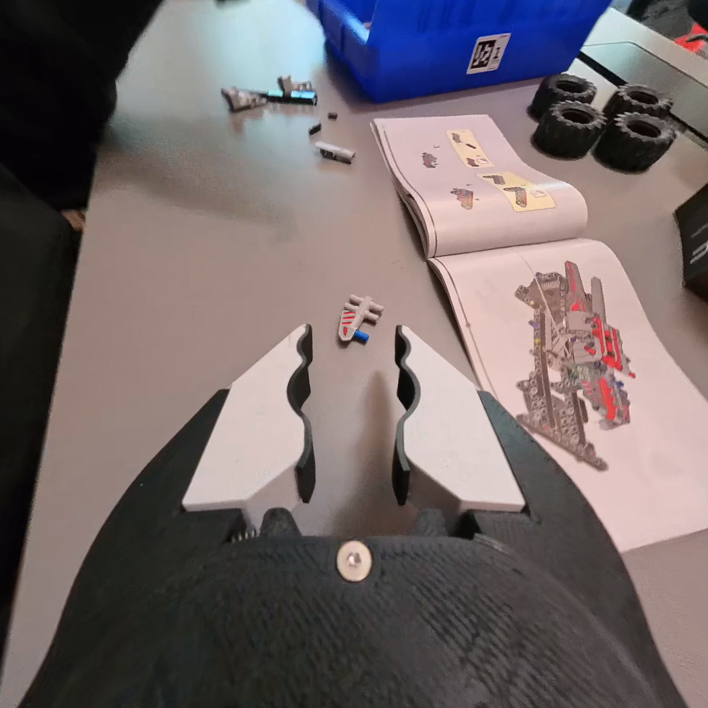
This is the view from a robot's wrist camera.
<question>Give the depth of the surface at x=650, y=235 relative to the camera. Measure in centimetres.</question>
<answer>It's about 24.1 cm away.</answer>
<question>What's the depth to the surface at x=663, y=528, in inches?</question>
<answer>Approximately 5.7 in.</answer>
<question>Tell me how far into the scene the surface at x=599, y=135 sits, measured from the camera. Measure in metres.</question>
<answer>Approximately 0.281 m.</answer>
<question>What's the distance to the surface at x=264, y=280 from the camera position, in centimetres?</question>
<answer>The surface at x=264, y=280 sits about 21.0 cm away.</answer>
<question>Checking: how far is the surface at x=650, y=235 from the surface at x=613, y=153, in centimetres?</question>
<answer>approx 9.8 cm</answer>
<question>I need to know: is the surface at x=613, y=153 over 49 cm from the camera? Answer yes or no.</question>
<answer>No.</answer>
